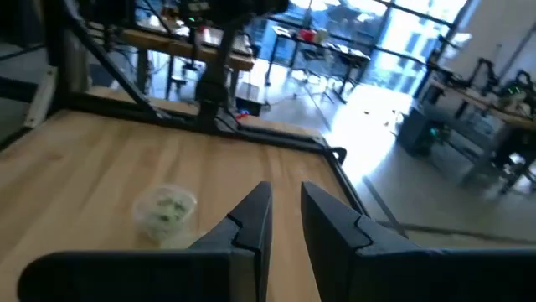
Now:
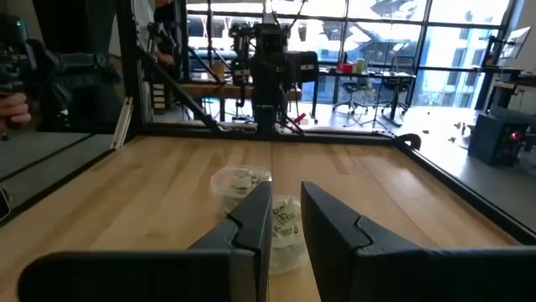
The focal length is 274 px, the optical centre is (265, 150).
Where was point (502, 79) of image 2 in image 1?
[438, 77]
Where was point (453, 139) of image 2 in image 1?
[387, 124]
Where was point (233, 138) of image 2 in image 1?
[170, 126]
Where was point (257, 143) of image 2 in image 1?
[194, 135]
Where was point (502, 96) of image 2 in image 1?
[434, 93]
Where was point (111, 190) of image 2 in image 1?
[23, 193]
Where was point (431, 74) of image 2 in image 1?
[384, 55]
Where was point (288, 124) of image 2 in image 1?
[229, 120]
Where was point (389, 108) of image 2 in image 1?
[340, 82]
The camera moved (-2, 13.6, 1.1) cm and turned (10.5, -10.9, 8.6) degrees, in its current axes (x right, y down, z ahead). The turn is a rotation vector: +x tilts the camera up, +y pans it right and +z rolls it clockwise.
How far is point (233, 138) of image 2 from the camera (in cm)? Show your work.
In image 1: (170, 126)
Lens distortion: small
Without the rotation = (170, 126) rotated by (-10.5, 10.9, -8.6) degrees = (226, 186)
Shift in y = 186 - 138 = 48 px
Pixels from centre = 186 - 150 = 36 px
Depth = (focal length * move down - pixels from centre * move ahead) / shift = (274 * 13.6 - 36 * 1.1) / 48 = (3726.4 - 39.6) / 48 = 3686.8 / 48 = 76.8 cm
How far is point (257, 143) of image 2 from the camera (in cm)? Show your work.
In image 1: (194, 135)
Lens distortion: small
Without the rotation = (194, 135) rotated by (-10.5, 10.9, -8.6) degrees = (250, 192)
Shift in y = 192 - 143 = 49 px
Pixels from centre = 192 - 150 = 42 px
Depth = (focal length * move down - pixels from centre * move ahead) / shift = (274 * 13.6 - 42 * 1.1) / 49 = (3726.4 - 46.2) / 49 = 3680.2 / 49 = 75.1 cm
